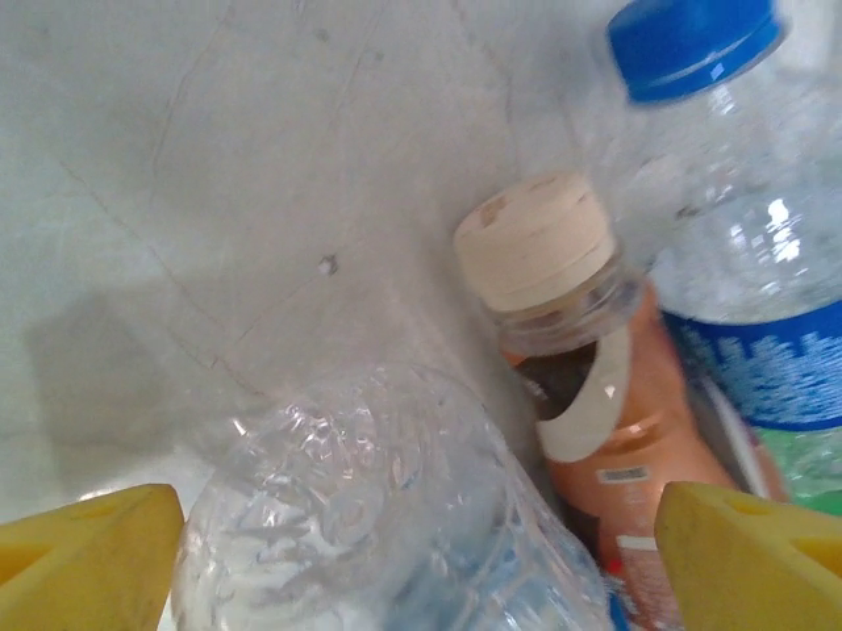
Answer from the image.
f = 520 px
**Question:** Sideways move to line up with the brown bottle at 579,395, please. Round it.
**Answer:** Right 3 centimeters.

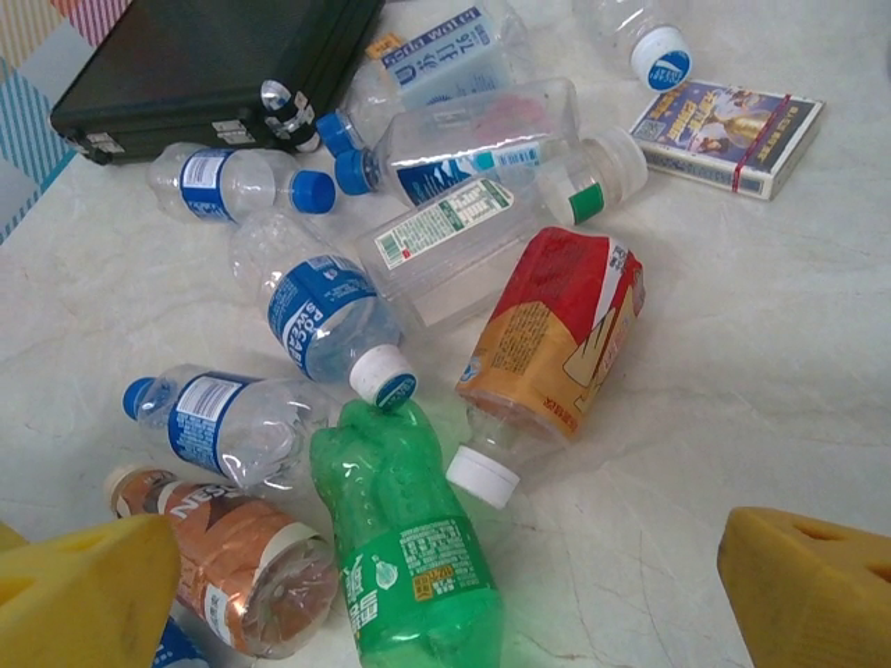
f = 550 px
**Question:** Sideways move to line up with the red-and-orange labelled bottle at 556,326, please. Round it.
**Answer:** Right 5 centimeters.

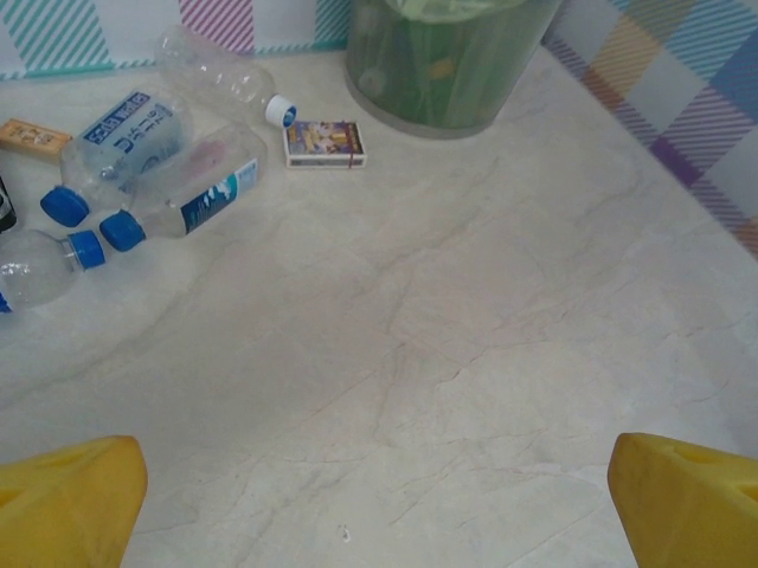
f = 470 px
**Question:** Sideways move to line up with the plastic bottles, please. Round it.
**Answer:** Left 16 centimeters.

